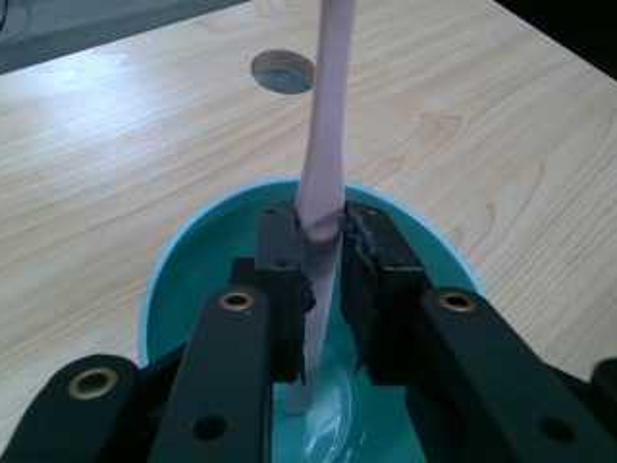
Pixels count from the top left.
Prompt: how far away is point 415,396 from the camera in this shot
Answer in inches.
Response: 3.2 in.

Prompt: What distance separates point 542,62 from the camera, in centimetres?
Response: 38.2 cm.

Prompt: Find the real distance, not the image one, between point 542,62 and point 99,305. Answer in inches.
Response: 15.9 in.

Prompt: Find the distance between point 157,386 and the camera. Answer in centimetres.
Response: 6.6 cm.

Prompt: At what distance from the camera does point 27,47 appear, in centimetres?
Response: 118.4 cm.

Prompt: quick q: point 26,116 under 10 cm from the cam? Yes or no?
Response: No.

